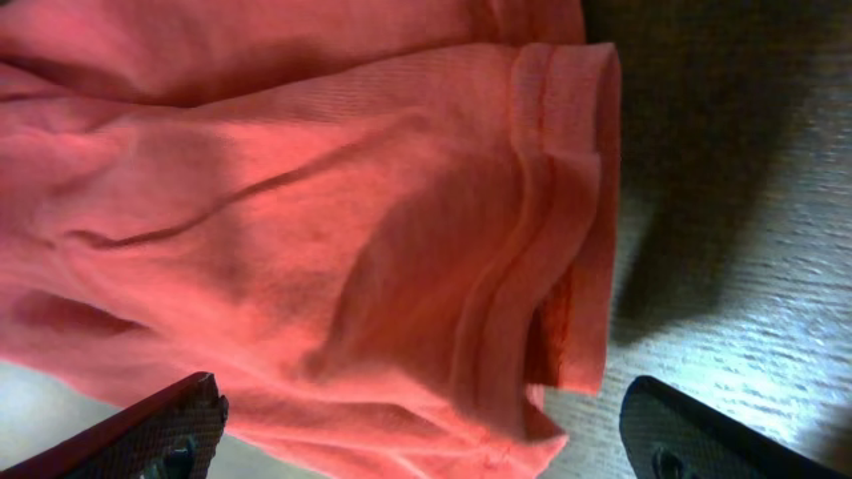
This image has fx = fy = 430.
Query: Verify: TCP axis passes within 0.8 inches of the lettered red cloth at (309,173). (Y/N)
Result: N
